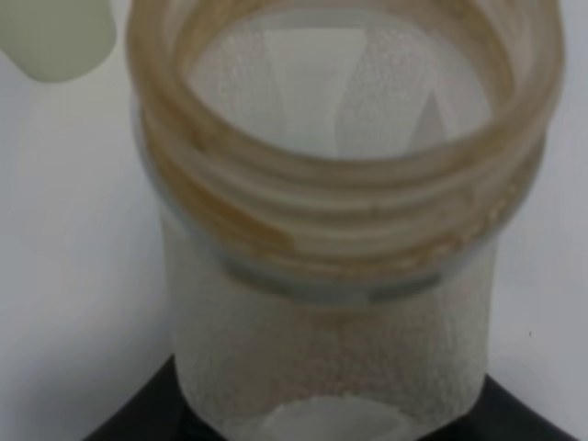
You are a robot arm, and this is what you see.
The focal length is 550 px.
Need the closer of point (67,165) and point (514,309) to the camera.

point (514,309)

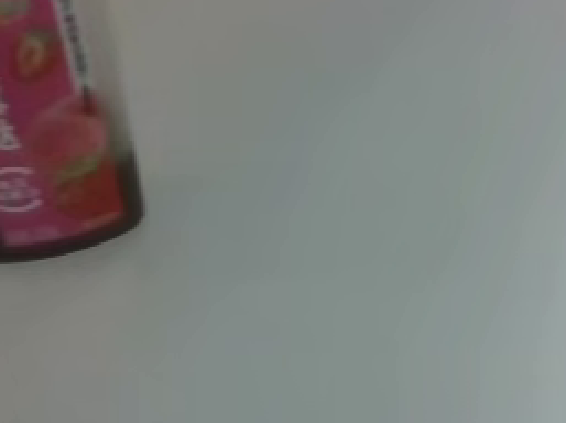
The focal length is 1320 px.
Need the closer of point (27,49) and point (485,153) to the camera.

point (27,49)

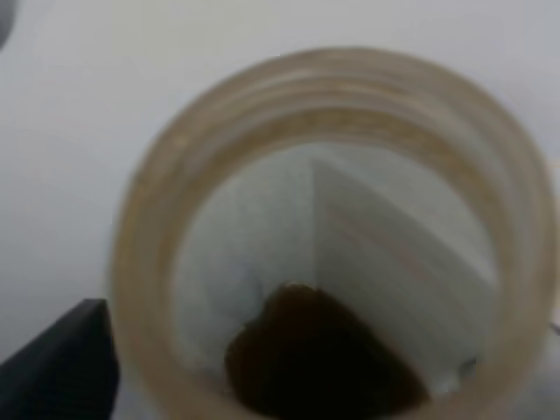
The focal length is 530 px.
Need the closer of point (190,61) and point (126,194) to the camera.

point (126,194)

